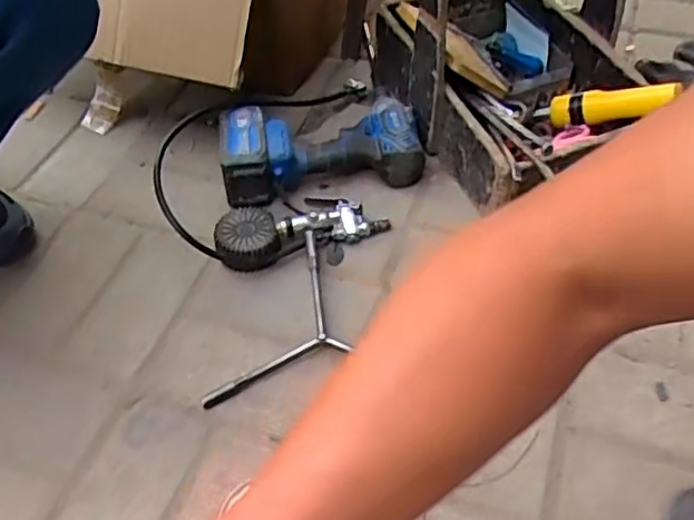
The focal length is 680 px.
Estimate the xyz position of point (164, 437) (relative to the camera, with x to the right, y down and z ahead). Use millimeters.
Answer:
(-172, 167, 643)

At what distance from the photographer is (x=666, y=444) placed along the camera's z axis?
2.044 ft

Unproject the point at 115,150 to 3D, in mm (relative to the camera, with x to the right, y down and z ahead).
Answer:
(-320, -151, 928)

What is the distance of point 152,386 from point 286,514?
438 mm

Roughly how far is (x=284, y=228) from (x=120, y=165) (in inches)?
11.46

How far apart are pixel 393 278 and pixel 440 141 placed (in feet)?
0.628

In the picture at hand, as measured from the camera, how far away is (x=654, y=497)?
0.599 m

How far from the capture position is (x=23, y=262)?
2.554ft

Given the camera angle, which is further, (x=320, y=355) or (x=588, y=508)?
(x=320, y=355)

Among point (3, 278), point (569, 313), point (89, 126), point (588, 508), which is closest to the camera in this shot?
point (569, 313)

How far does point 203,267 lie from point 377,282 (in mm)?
197

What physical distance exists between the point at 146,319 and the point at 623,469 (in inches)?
19.30

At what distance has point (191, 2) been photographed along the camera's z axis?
0.853m

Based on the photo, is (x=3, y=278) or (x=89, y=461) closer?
(x=89, y=461)

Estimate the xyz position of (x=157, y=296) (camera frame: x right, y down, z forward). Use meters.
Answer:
(-0.211, 0.041, 0.755)

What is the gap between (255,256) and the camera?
742 millimetres

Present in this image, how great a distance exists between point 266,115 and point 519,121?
304 mm

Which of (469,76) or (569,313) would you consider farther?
(469,76)

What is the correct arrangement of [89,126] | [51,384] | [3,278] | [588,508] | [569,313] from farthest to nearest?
[89,126] > [3,278] > [51,384] > [588,508] > [569,313]

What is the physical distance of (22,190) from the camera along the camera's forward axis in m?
0.859

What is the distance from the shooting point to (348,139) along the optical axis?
84.0 centimetres

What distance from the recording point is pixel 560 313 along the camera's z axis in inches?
11.03

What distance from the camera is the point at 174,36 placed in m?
0.874
